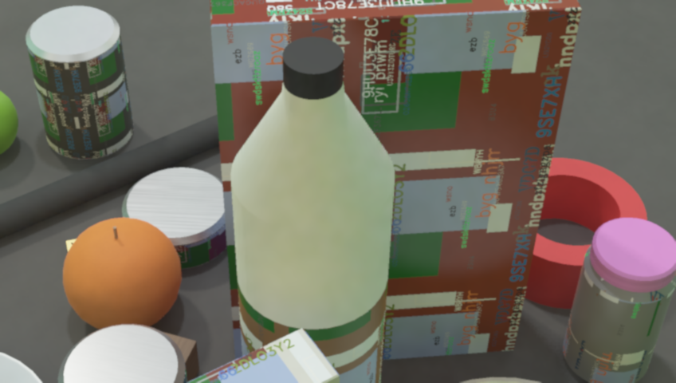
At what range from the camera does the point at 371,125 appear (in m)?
0.654

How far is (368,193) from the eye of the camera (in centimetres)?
58.3

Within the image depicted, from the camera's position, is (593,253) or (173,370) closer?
(173,370)

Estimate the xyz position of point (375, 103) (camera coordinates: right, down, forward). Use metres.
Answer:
(0.021, -0.050, 0.643)

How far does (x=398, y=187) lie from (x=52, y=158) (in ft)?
1.264

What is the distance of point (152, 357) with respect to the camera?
0.669 m

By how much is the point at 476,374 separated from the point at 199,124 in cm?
32.1

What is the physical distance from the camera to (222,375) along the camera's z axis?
569 millimetres

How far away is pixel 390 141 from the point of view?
2.179 ft

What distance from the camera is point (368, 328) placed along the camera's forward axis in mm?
652

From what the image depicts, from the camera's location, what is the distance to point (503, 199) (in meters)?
0.708

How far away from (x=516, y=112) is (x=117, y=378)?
0.914ft

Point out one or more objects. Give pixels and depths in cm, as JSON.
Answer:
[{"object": "bottle", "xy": [314, 219], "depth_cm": 57.4}, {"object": "jar", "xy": [620, 301], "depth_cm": 72.7}]

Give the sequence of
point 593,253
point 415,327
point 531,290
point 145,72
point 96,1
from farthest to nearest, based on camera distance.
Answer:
point 96,1
point 145,72
point 531,290
point 415,327
point 593,253

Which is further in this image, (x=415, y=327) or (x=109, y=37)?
(x=109, y=37)

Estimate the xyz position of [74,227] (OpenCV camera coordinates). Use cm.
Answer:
(-20.9, 2.8, 89.9)

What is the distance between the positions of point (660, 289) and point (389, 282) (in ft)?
0.573

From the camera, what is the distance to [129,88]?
40.35 inches
